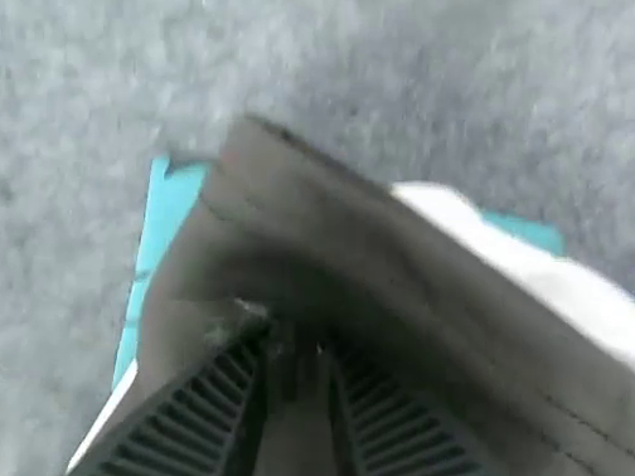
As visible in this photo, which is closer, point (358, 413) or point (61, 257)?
point (358, 413)

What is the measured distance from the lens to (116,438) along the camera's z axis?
0.090 metres

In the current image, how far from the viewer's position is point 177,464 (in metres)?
0.086

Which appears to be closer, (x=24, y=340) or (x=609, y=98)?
(x=24, y=340)

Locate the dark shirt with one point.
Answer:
[338, 266]

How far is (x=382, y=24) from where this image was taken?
203 mm

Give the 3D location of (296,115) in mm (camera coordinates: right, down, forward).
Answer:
(-7, -43, 200)

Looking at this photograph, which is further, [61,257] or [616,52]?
[616,52]

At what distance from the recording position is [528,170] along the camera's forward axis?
20.9cm

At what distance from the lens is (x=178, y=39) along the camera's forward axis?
195 mm

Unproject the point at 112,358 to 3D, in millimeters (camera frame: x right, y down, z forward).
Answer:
(-68, 40, 192)

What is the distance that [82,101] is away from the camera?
192 millimetres

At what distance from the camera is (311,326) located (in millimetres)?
126

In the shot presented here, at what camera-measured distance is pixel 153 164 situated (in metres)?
0.192

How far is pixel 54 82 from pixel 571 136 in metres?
0.183

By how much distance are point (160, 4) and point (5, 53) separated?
2.05 inches

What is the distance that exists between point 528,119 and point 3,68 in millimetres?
182

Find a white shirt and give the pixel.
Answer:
[527, 266]

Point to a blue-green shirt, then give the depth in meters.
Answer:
[164, 222], 0.181 meters

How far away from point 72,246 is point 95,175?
0.080ft
